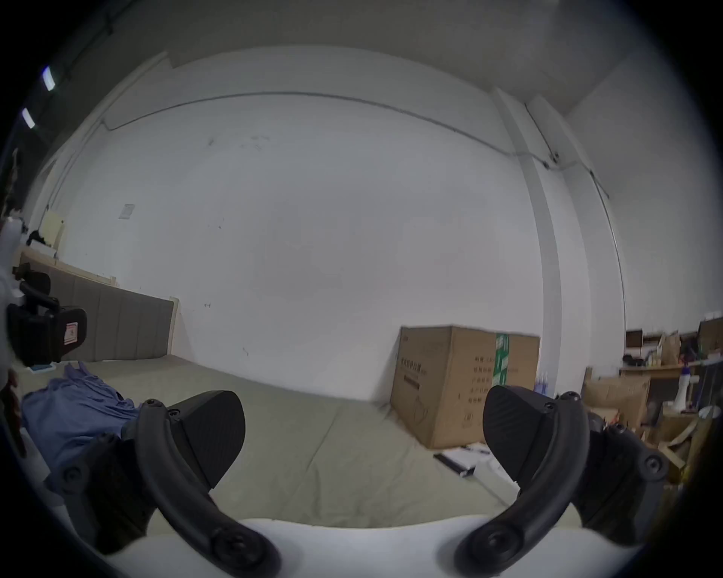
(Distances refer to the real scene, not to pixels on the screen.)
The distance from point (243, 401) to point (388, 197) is 1.55 metres.
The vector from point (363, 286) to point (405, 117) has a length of 1.87 metres.
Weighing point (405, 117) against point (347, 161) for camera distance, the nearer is point (347, 161).
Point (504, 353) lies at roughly 0.73 metres from the camera.
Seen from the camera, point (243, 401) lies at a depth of 0.77 metres.
